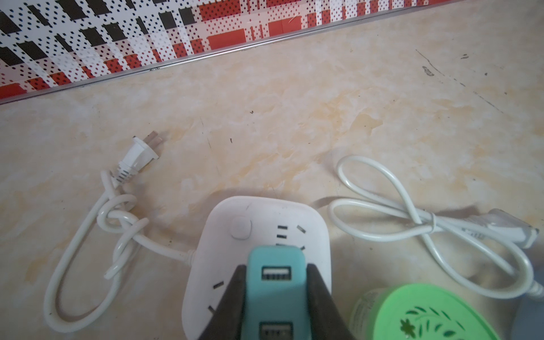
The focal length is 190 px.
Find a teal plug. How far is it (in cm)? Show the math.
Position in the image: (275, 282)
Opposite edges: (245, 292), (306, 292)
Size in pixels = 306 - 245 = 61 px
True size ≈ 2.5 cm
Distance = focal length · true size / size in pixels = 190 · 2.5 / 61 = 7.8 cm
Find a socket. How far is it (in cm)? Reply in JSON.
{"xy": [258, 217], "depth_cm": 14.4}
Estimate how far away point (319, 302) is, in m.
0.069
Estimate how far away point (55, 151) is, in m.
0.224
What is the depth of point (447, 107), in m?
0.245
